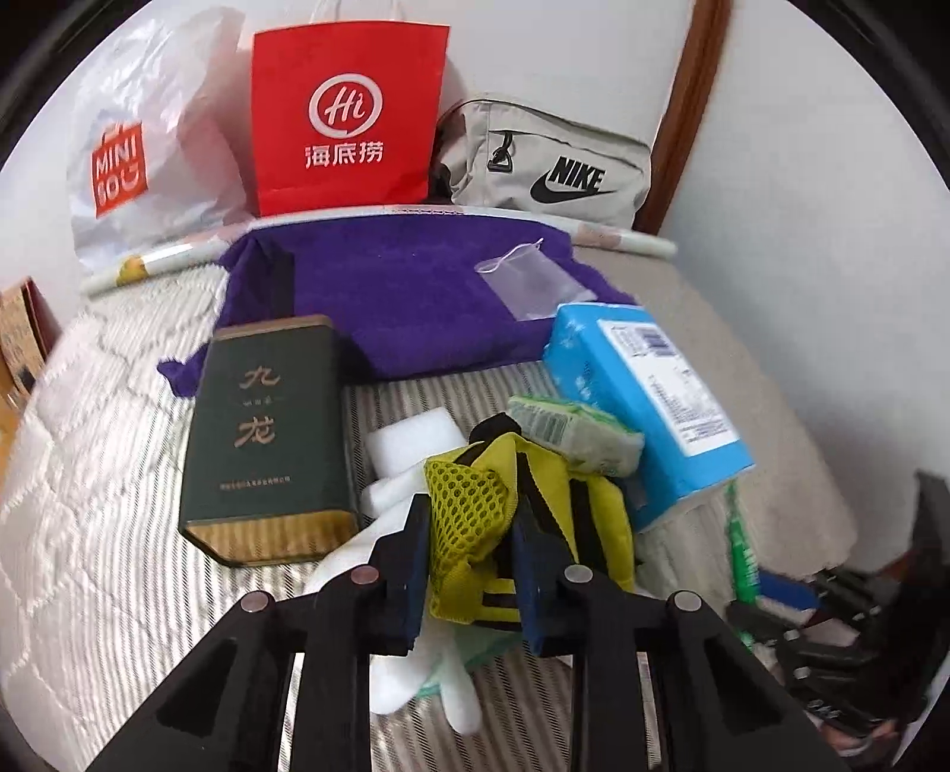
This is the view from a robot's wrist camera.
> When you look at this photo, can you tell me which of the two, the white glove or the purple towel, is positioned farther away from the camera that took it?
The purple towel.
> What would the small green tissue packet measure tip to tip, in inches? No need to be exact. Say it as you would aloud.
Three inches.
